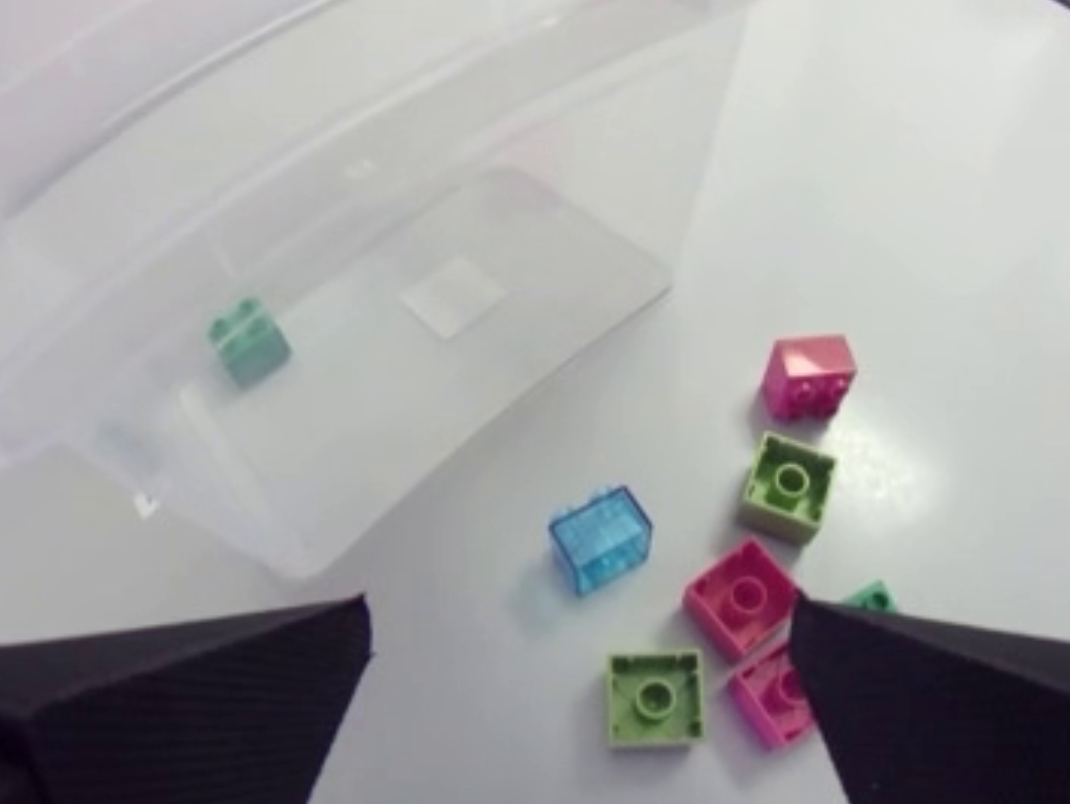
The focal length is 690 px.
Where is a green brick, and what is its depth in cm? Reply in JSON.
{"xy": [656, 699], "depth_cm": 22.1}
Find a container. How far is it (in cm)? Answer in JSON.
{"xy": [386, 156], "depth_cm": 12.9}
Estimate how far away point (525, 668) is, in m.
0.240
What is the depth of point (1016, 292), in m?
0.324
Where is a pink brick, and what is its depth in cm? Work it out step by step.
Pixel: (738, 599)
Edges: (716, 566), (769, 633)
Apparent size = √((769 - 716)² + (633 - 566)²) = 85 px
Physical size ≈ 3.1 cm
Distance = focal length · physical size / apparent size = 690 · 3.1 / 85 = 25.2 cm
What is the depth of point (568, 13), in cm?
13.9
